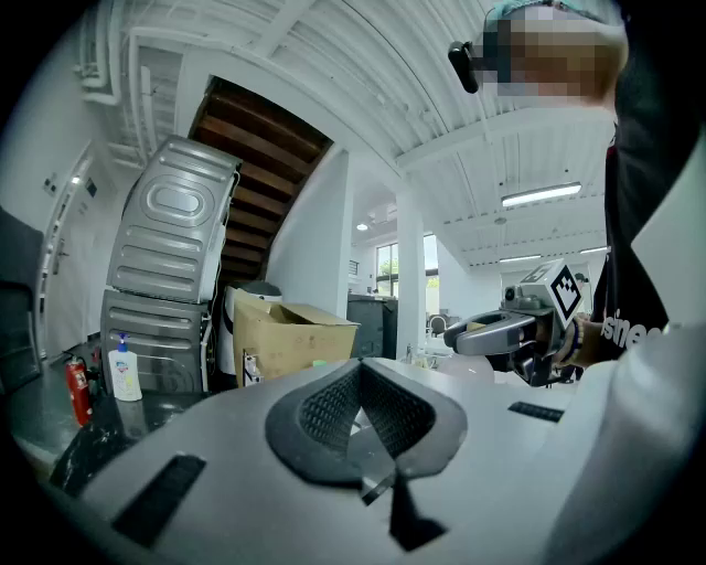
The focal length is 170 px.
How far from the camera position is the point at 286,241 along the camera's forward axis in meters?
2.124

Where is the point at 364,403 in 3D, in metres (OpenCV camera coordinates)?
(0.006, 0.081, 0.094)

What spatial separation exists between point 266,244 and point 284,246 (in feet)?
0.844

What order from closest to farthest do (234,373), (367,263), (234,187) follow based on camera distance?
(234,187), (234,373), (367,263)

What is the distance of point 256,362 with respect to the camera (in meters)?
0.583

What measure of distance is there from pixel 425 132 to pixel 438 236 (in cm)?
209.2

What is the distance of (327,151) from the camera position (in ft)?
4.830

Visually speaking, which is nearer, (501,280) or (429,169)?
(429,169)

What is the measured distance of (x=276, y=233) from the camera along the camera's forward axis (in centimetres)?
201.8

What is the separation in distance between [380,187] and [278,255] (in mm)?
1937

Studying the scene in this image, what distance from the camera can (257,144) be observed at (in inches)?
46.46

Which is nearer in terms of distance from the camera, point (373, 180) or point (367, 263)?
point (373, 180)

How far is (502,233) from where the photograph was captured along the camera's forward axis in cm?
302.1

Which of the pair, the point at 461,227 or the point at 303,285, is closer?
the point at 303,285

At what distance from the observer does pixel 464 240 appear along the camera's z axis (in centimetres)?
368.1

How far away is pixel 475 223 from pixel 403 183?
197.2 cm

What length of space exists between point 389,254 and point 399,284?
2.690 m

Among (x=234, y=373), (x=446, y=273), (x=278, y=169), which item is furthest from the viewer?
(x=446, y=273)

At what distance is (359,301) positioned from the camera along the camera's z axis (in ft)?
4.884

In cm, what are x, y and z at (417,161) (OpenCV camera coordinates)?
(68.4, -129.3, 152.6)

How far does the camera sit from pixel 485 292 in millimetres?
5031

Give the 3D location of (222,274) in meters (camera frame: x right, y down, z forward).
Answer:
(-1.945, -0.089, 2.074)

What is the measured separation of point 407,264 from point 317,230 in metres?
1.025
